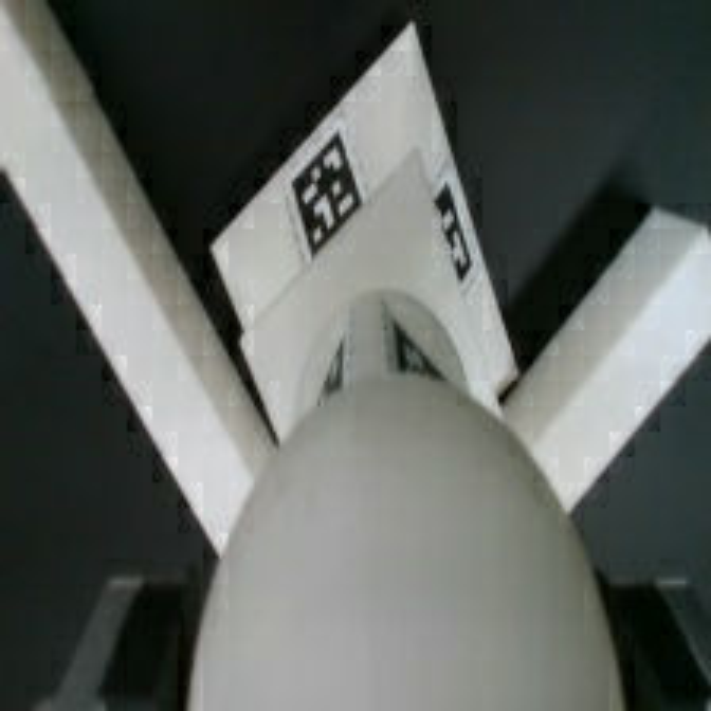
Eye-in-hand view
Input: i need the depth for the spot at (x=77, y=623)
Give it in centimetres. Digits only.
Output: 21.4
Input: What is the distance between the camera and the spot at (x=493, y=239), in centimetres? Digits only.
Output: 19.5
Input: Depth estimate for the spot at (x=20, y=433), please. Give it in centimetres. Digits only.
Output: 20.0
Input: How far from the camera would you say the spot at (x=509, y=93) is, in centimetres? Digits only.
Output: 18.6
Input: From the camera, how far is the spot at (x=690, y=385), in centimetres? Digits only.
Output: 20.8
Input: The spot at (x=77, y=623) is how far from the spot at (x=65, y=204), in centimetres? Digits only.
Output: 11.1
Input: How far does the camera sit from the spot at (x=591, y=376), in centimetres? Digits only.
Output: 17.3
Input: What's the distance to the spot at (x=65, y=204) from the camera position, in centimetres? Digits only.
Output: 15.6
